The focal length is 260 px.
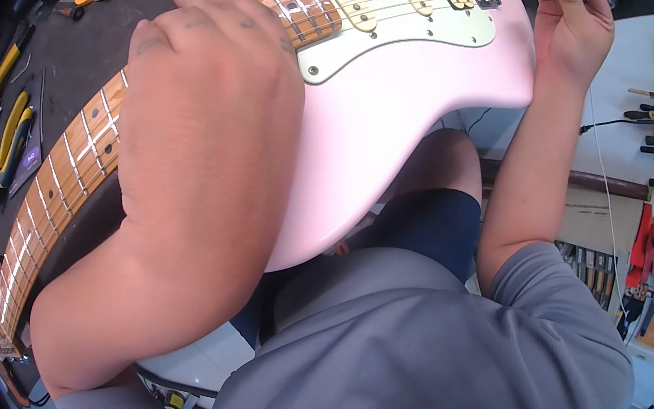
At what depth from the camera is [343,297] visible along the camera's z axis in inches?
12.14

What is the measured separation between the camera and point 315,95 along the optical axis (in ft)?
0.463

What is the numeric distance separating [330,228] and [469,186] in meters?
0.422

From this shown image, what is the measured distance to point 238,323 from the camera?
0.410 meters

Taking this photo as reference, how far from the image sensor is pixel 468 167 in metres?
0.475

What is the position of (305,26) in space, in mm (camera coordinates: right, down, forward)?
(-15, -104, 125)

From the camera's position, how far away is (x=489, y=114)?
90.0 cm

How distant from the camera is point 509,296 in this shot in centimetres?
20.3

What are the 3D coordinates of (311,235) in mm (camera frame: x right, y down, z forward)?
(-10, 19, 154)

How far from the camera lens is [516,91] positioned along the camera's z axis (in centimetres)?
19.0

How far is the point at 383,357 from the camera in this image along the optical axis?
17.8 cm

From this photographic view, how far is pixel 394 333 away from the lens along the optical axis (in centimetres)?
19.8

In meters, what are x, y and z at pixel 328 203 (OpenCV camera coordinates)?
(0.001, -0.001, 0.154)
